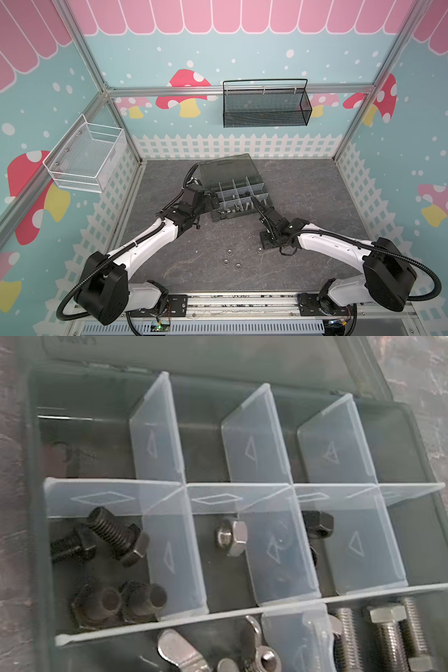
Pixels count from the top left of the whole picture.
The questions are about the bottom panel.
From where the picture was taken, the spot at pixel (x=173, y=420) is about 243 millimetres away.
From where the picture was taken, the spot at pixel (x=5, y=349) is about 263 millimetres away.
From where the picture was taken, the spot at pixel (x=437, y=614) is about 371 millimetres away.
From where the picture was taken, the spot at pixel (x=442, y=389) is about 525 millimetres away.
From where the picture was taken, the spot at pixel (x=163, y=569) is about 254 millimetres away.
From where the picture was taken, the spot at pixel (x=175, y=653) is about 251 millimetres away.
